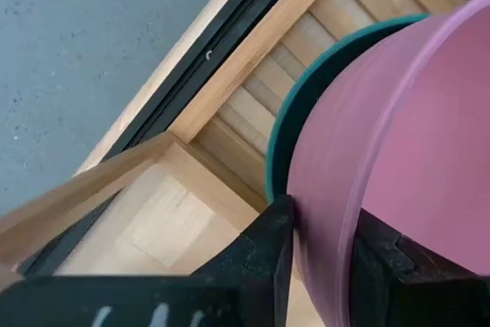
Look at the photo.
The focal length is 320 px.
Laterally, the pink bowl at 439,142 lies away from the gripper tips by 7 cm right.
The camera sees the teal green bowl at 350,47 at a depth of 16 cm.
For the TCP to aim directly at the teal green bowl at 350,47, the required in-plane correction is 2 cm right and 5 cm up.
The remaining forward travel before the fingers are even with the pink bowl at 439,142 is 6 cm.
